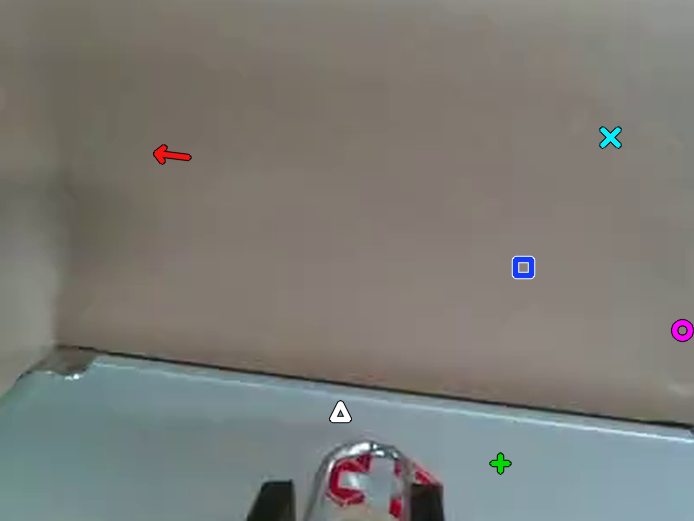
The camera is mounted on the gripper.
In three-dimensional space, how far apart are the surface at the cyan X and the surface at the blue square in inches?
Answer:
1.8 inches
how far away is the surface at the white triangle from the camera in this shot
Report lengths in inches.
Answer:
8.5 inches
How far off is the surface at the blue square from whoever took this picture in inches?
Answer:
8.4 inches
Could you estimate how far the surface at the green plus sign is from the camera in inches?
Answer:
7.7 inches
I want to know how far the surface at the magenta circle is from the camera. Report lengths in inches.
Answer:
8.4 inches
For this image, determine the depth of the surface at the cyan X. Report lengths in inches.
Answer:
7.6 inches
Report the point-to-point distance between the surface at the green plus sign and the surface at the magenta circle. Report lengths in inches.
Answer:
3.0 inches
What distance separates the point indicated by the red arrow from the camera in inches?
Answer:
8.5 inches
